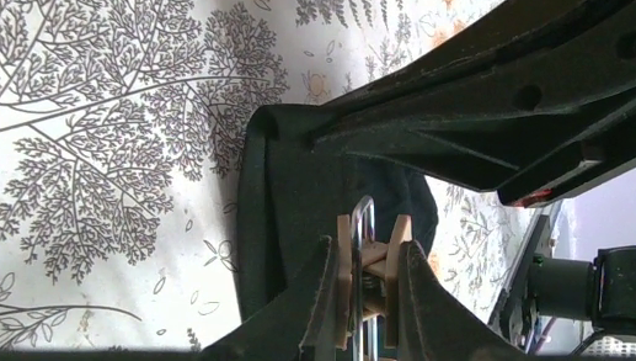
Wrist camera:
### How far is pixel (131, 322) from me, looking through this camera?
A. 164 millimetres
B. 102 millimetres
A

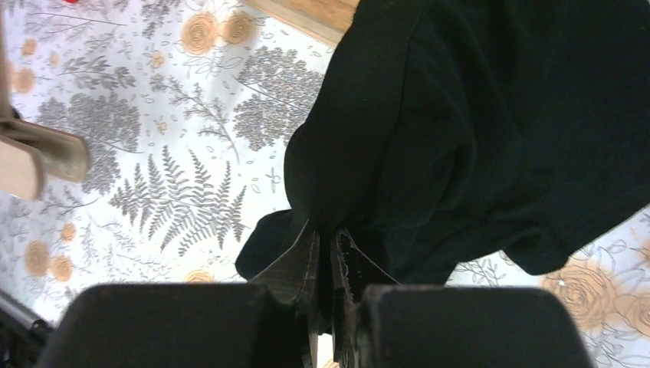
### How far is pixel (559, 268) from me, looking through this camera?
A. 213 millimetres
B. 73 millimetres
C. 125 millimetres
A

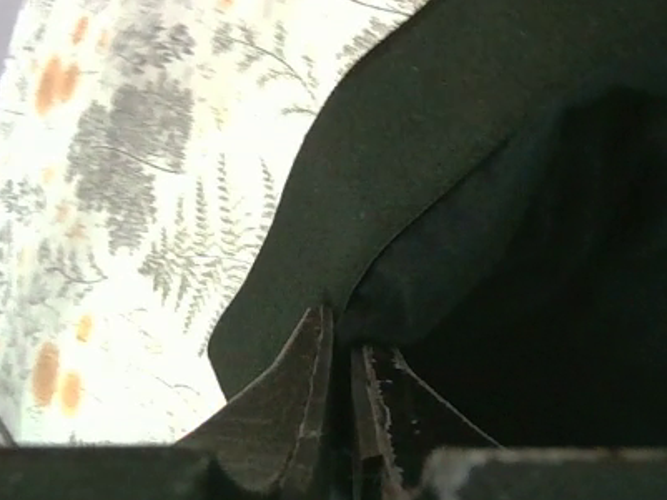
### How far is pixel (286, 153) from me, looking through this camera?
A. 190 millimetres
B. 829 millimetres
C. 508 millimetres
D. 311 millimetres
D

